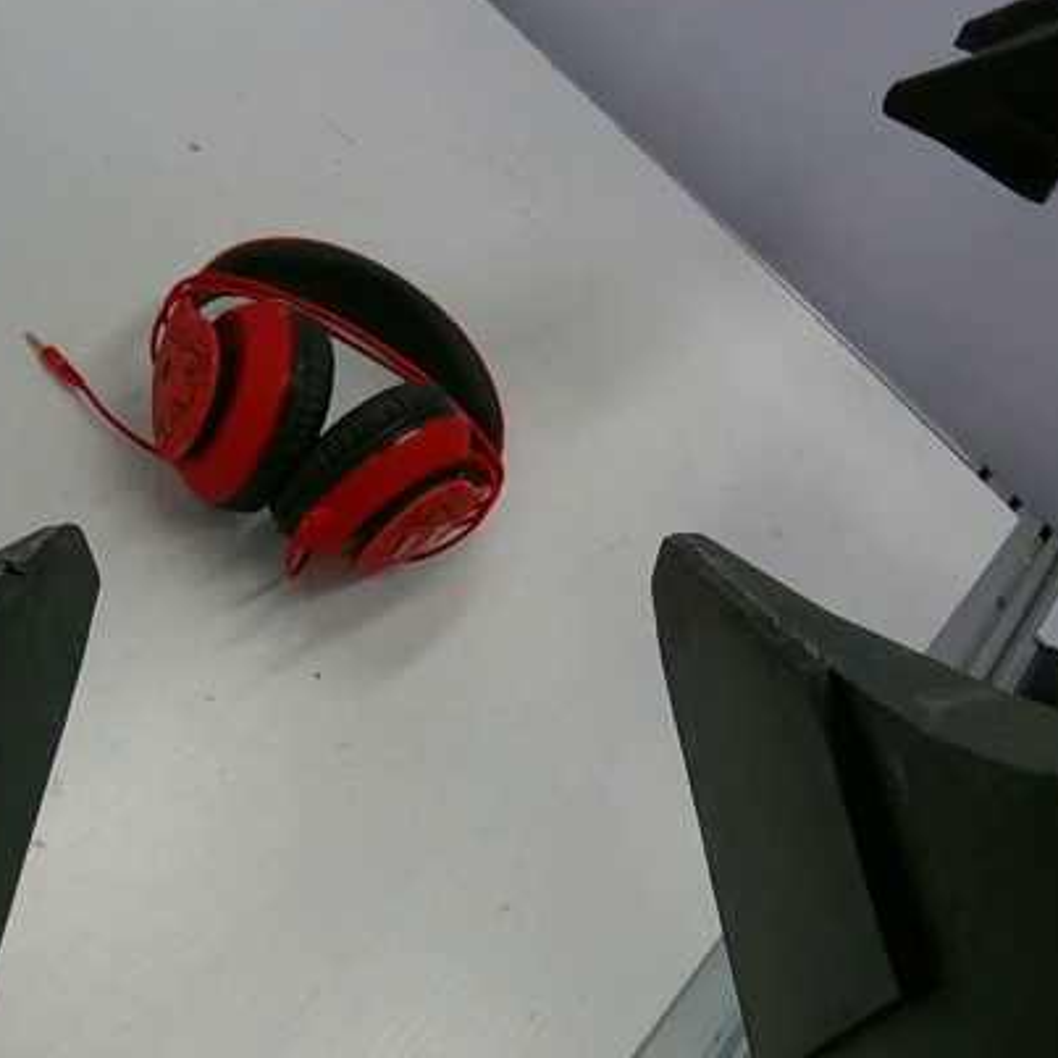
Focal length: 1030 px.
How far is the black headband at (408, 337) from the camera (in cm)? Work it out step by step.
Actual span ~ 14.1 cm
Edge pixels: (250, 241), (494, 390)
Span in pixels = sqrt((494 - 250)**2 + (390 - 241)**2) = 286 px
Depth = focal length * actual span / span in pixels = 1030 * 14.1 / 286 = 50.8 cm
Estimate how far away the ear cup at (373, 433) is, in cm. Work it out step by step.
Actual span ~ 8.2 cm
Edge pixels: (272, 508), (437, 387)
Span in pixels = sqrt((437 - 272)**2 + (508 - 387)**2) = 205 px
Depth = focal length * actual span / span in pixels = 1030 * 8.2 / 205 = 41.2 cm
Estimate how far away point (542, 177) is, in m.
0.742
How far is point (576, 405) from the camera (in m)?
0.599
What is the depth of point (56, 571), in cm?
13.8
